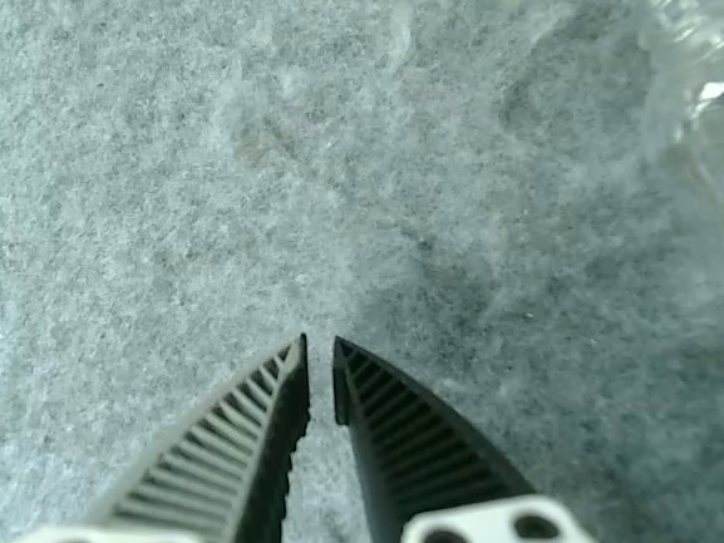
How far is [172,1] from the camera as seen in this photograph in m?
0.169

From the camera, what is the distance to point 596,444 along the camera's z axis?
4.71 inches

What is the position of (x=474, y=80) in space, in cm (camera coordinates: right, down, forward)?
(2.8, -4.6, 13.9)

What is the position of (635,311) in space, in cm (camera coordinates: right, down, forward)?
(5.8, 0.9, 12.1)

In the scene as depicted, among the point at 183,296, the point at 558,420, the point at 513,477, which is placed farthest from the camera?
the point at 183,296

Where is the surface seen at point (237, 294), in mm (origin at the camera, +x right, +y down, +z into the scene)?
(-33, 6, 149)

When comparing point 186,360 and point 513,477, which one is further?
point 186,360

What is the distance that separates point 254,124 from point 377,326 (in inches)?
2.58

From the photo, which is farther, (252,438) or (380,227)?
(380,227)

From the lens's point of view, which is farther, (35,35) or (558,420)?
(35,35)

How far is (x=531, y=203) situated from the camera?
13.1cm

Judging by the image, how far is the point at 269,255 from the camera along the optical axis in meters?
0.148

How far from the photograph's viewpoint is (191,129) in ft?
0.527

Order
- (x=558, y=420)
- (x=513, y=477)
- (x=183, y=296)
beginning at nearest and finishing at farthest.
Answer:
1. (x=513, y=477)
2. (x=558, y=420)
3. (x=183, y=296)

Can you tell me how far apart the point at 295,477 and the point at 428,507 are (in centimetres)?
6.4

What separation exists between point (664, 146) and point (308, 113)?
0.085 m

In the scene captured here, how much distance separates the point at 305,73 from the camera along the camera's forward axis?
0.153m

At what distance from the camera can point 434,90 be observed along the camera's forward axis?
0.141m

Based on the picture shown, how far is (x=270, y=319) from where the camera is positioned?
14.5 cm

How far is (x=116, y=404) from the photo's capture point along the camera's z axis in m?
0.155

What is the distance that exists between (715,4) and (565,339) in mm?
82

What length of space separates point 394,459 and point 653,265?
2.85 inches
